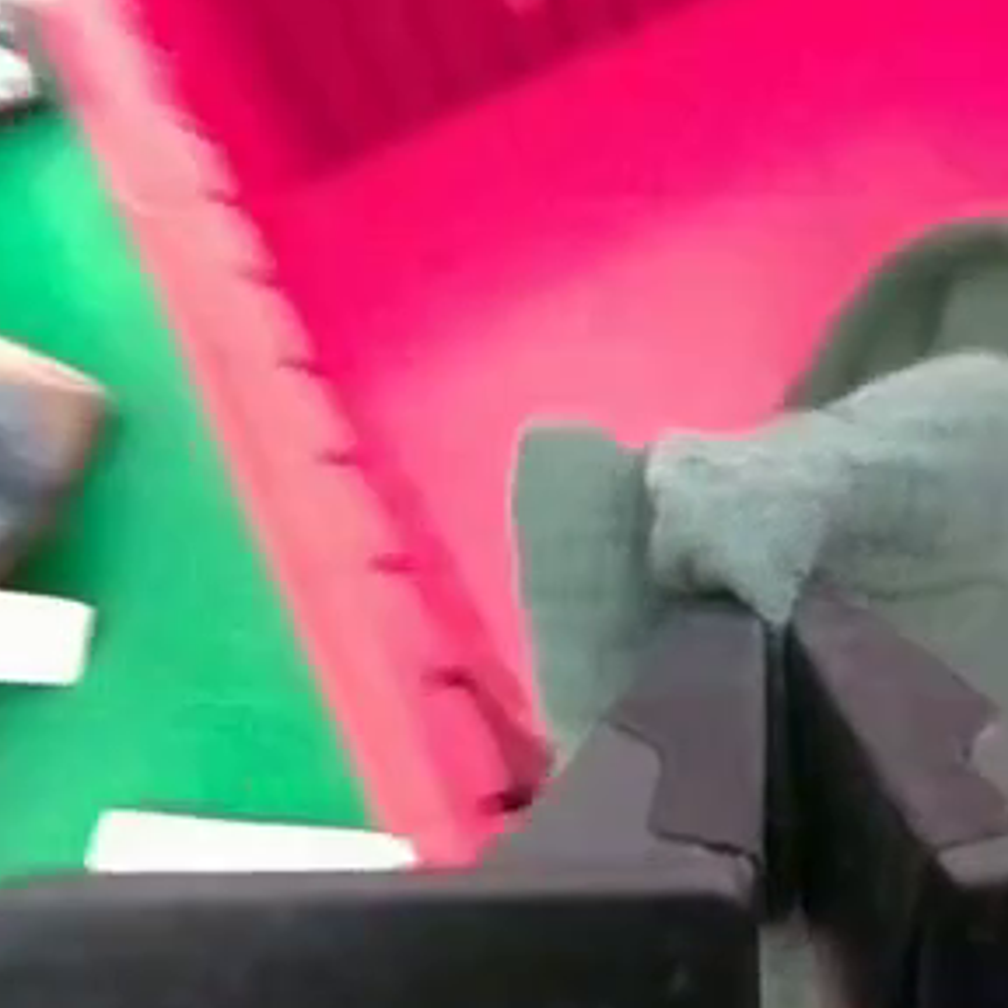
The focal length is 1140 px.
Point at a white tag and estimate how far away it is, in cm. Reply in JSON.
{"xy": [1, 635], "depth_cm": 46.9}
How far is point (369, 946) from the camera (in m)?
0.034
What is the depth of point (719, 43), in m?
0.578
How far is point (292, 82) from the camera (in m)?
0.511
